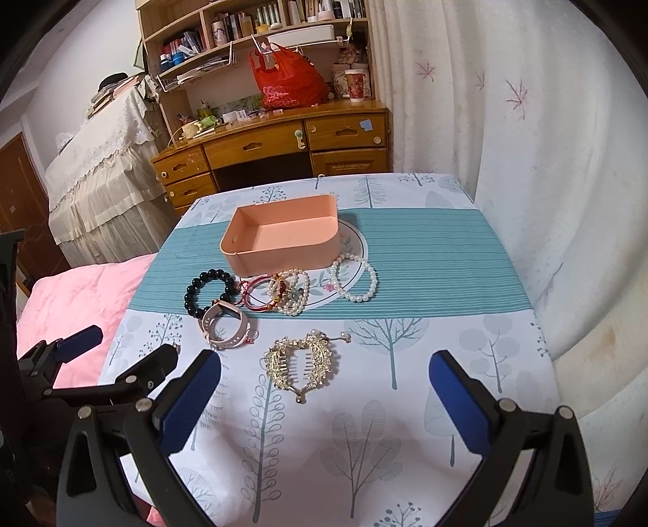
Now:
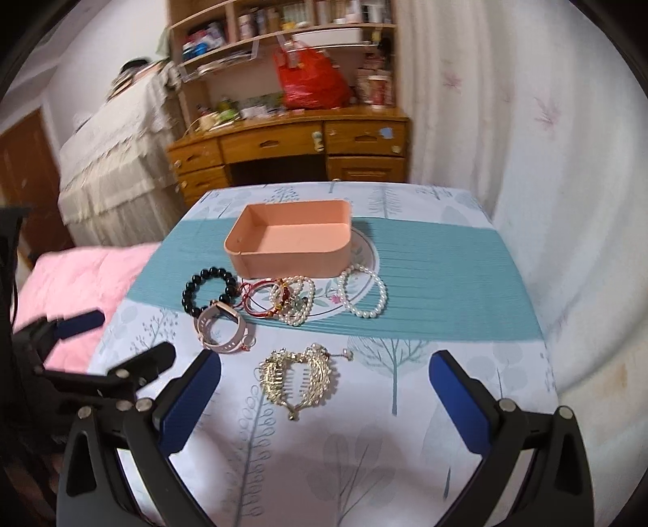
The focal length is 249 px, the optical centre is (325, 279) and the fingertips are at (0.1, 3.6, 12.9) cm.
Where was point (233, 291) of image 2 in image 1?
[232, 289]
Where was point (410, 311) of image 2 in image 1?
[401, 292]
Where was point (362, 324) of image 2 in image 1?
[356, 308]
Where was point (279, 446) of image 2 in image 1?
[290, 429]
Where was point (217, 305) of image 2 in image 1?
[219, 304]
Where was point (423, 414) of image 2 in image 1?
[422, 387]
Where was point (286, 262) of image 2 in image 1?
[280, 257]
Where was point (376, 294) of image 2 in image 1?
[367, 279]
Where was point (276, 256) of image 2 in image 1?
[270, 253]
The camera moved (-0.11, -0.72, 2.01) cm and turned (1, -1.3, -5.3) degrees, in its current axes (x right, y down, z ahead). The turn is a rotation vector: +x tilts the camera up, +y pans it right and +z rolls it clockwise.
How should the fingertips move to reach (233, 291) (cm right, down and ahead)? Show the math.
Match in image 1: (232, 289)
Lens distortion: small
Corrected for the turn = (232, 289) rotated by (-1, 1.3, 5.3) degrees = (238, 285)
Disparity in y = 285 − 291 = -6 px, too small to triangulate
Depth ≈ 32.2 cm
Right of the camera ≈ -12.5 cm
Down from the camera ≈ 1.6 cm
From the fingertips = (right, down, depth) − fingertips = (-12.5, 1.6, 32.2) − (0.1, 3.6, 12.9) = (-12.6, -2.0, 19.3) cm
If I closed now, would that point be between the fingertips? no
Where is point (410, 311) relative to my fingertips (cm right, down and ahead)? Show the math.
Match in image 1: (401, 292)
Lens distortion: small
Corrected for the turn = (401, 292) rotated by (-1, 1.3, 5.3) degrees = (406, 304)
Disparity in y = 304 − 311 = -7 px, too small to triangulate
Depth ≈ 28.5 cm
Right of the camera ≈ 10.3 cm
Down from the camera ≈ 3.9 cm
From the fingertips = (right, down, depth) − fingertips = (10.3, 3.9, 28.5) − (0.1, 3.6, 12.9) = (10.2, 0.3, 15.6) cm
If I closed now, would that point be between the fingertips? no
